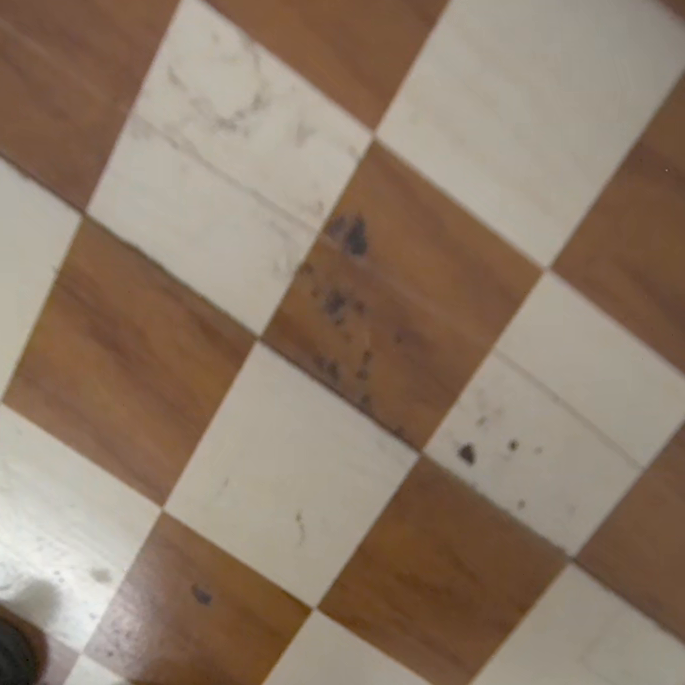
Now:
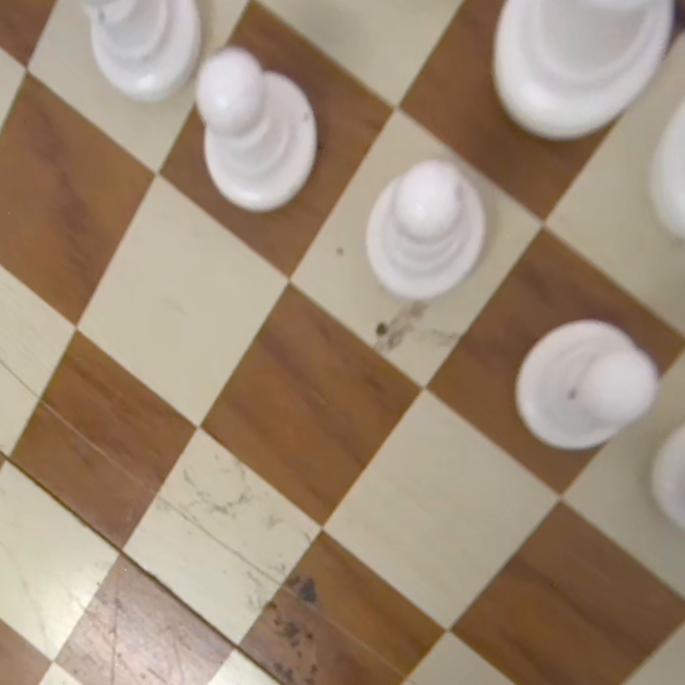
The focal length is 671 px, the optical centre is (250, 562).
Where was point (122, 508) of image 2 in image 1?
[80, 143]
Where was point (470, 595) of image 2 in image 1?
[577, 212]
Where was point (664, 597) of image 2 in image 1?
out of view
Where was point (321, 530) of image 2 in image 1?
[373, 139]
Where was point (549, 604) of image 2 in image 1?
[681, 210]
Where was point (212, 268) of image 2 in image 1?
out of view
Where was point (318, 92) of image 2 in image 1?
out of view
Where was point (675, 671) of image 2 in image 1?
out of view
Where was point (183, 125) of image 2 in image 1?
out of view
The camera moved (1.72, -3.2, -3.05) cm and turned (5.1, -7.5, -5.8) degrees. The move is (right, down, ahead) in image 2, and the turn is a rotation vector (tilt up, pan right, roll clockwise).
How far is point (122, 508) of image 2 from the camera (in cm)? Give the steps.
Same point in image 1: (80, 143)
Lens distortion: small, but non-square pixels can throw off triangulation
Estimated depth ≈ 11.6 cm
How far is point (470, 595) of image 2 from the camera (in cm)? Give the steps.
Same point in image 1: (577, 212)
Lens distortion: small, but non-square pixels can throw off triangulation
Estimated depth ≈ 10.6 cm
